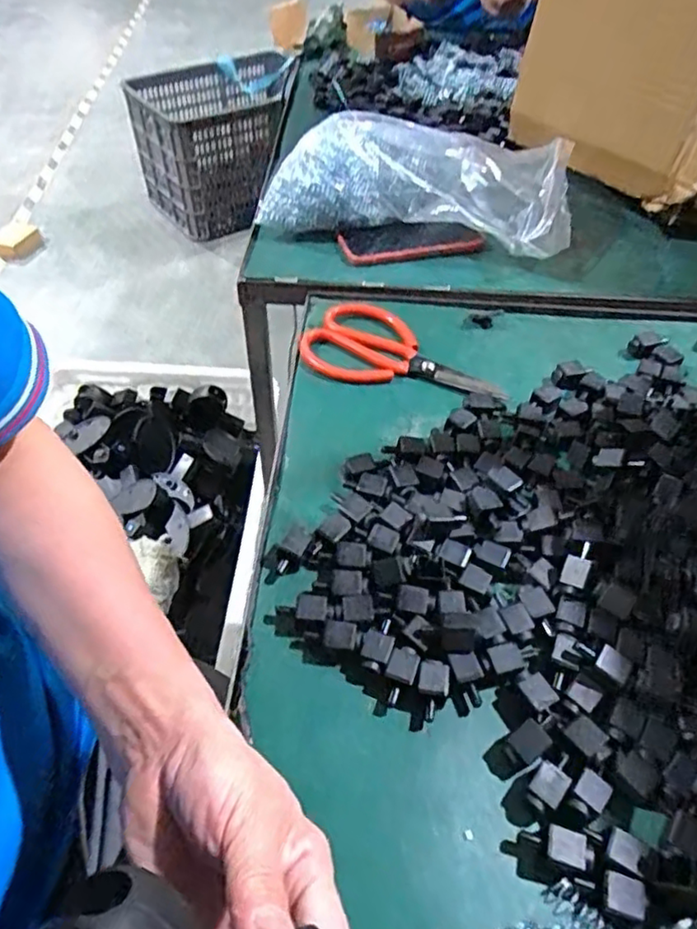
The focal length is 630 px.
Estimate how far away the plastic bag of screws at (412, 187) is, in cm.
73.2
